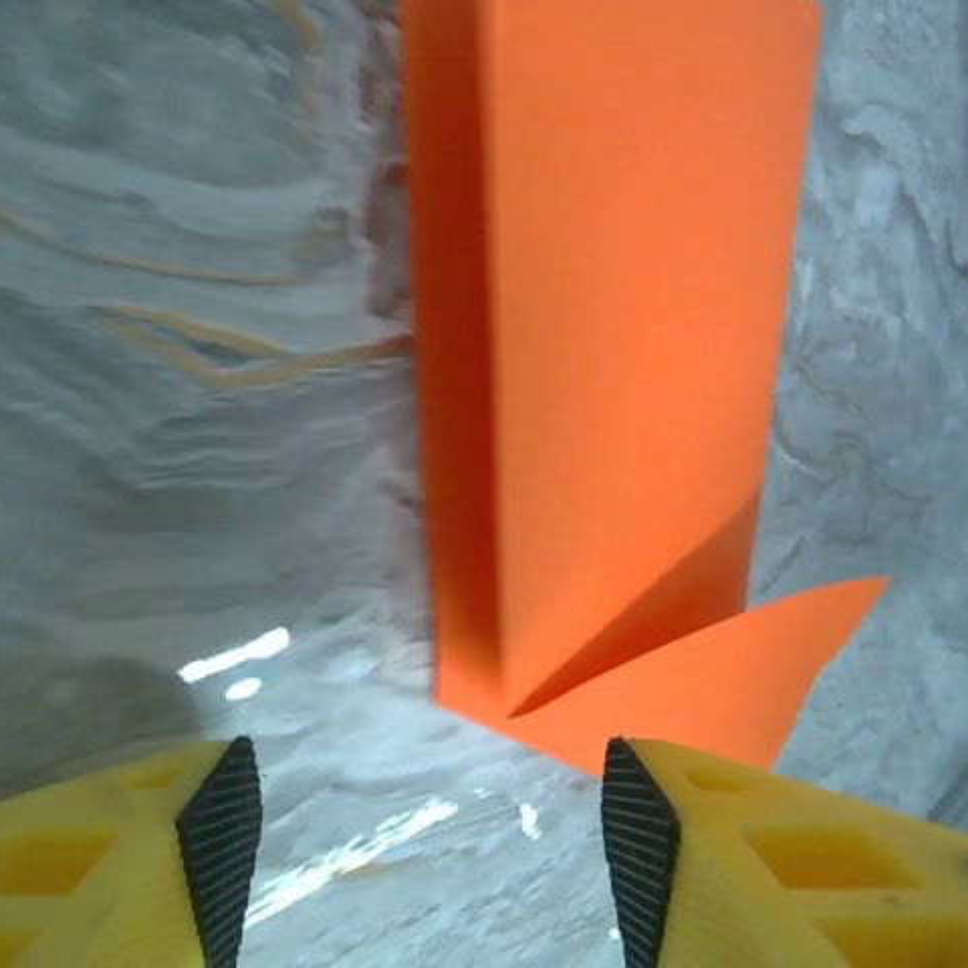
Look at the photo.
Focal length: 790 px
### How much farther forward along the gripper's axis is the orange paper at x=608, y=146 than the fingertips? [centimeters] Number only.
5.8

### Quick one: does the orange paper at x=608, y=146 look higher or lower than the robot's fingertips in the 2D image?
higher

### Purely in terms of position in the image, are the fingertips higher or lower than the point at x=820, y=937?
higher

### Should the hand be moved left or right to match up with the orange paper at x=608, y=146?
right

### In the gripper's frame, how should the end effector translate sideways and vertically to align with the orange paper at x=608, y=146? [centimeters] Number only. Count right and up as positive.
(2.6, 6.7)

